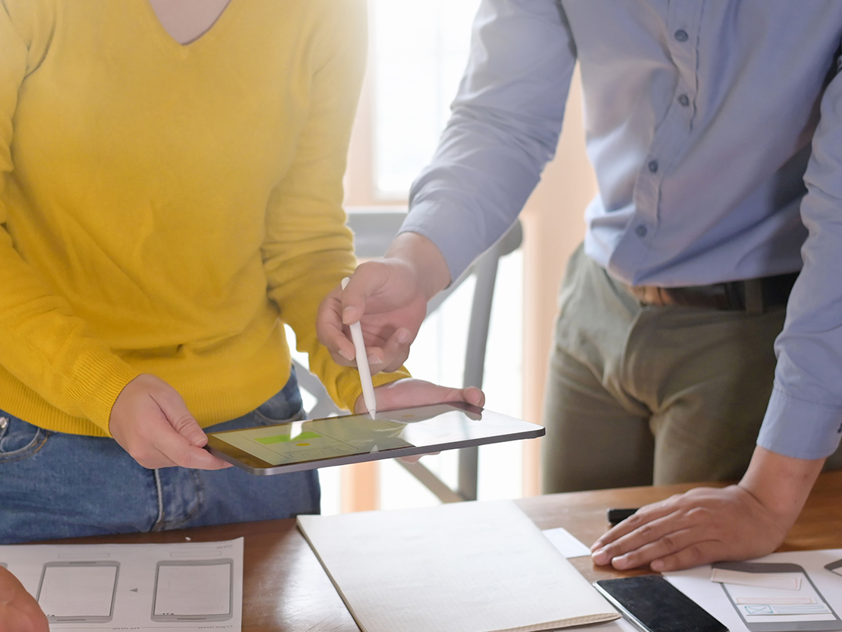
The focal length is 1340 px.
length of the tablet at pixel (x=366, y=437) (mm) ... 272
the smartphone at pixel (x=660, y=610) depth from viewpoint (mm) ... 1094
